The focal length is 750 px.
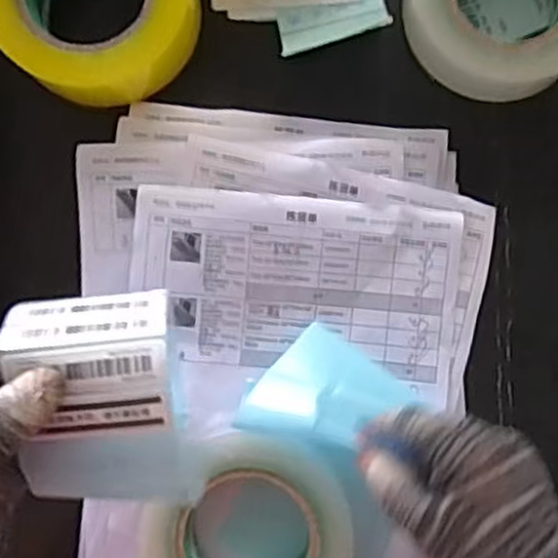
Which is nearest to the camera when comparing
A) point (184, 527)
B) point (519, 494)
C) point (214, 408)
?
point (519, 494)

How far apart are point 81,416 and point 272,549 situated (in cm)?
20.7

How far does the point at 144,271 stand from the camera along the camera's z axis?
48.5 centimetres

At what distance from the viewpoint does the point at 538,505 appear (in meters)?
0.368

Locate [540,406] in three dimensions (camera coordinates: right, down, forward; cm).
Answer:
(17.4, 8.4, 48.2)

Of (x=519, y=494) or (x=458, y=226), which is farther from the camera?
(x=458, y=226)

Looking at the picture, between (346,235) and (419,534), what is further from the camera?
(346,235)

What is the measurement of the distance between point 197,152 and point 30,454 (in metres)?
0.216

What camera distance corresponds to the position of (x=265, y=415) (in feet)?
1.478

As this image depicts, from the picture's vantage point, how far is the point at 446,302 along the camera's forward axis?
481 mm

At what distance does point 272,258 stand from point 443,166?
128mm

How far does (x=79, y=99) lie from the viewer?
1.597 feet

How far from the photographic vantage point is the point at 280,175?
1.586 feet

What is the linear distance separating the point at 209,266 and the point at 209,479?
13.2cm

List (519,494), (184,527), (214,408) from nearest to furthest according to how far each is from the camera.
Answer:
1. (519,494)
2. (184,527)
3. (214,408)

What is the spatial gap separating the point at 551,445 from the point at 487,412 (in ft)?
0.156

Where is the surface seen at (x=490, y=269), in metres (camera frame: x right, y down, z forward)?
(0.141, -0.006, 0.487)

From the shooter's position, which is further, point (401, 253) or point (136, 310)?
point (401, 253)

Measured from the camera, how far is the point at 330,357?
46.6cm

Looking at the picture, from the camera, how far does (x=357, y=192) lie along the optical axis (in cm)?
48.2

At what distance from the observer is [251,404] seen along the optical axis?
45.0 cm

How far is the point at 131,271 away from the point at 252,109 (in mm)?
135

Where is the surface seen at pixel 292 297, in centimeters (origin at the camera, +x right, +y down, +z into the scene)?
(0.9, 1.2, 48.7)
